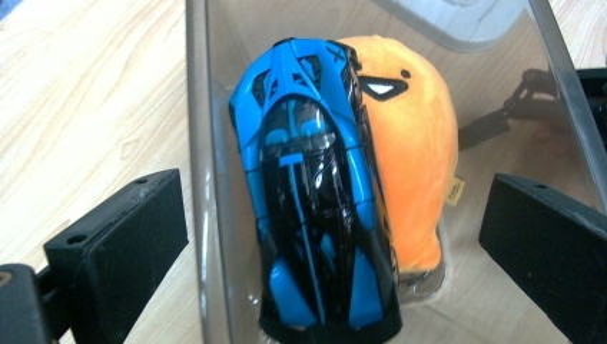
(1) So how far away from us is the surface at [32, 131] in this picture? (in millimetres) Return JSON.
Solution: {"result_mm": 271}
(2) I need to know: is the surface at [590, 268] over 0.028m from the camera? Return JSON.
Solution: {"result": true}
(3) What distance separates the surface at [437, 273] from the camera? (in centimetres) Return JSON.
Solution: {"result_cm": 23.7}
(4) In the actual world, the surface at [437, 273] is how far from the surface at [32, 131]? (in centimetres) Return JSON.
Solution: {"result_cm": 36.2}
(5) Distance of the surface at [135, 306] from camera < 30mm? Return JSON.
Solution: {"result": false}
